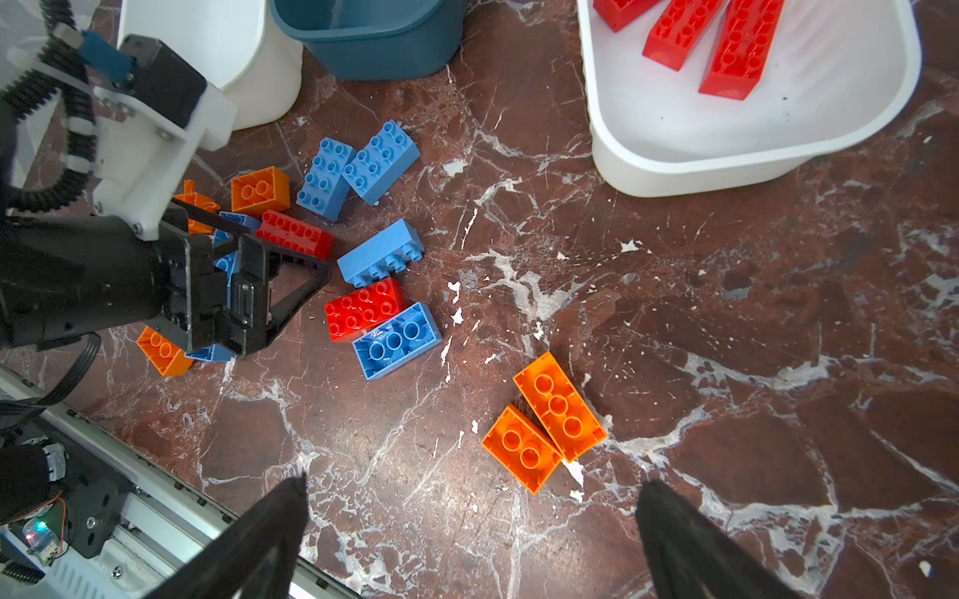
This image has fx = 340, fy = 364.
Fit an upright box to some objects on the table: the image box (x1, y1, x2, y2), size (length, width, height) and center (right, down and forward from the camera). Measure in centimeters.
- orange toy brick: [481, 405, 562, 495]; [4.8, 3.4, 2.3]; [3.2, 9.8, 24.4] cm
- blue toy brick: [353, 302, 442, 381]; [6.8, 3.5, 2.4]; [-6.4, 3.2, 27.1] cm
- blue toy brick: [343, 120, 421, 205]; [6.2, 3.6, 2.4]; [-8.6, -11.2, 29.7] cm
- blue toy brick: [296, 138, 356, 222]; [6.3, 3.4, 2.3]; [-13.6, -10.2, 30.5] cm

